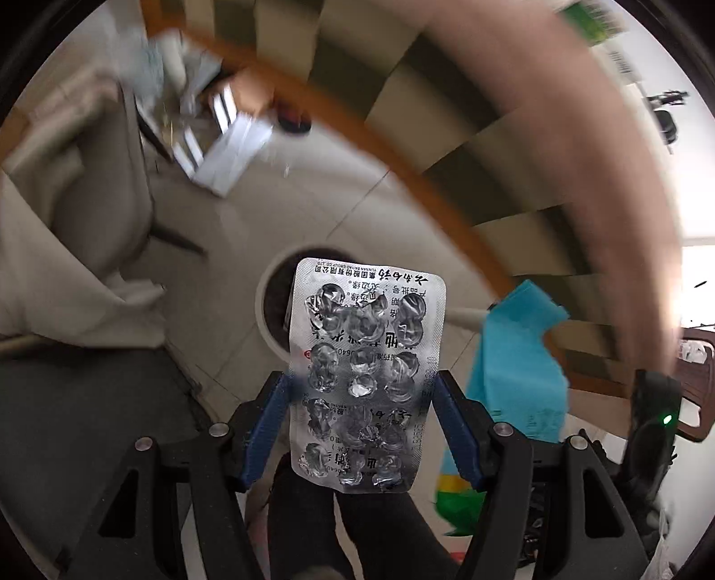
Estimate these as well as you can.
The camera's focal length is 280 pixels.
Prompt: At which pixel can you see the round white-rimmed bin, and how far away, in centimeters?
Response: column 272, row 308, 53.8cm

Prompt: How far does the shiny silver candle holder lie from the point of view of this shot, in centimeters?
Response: I can't spot any shiny silver candle holder.

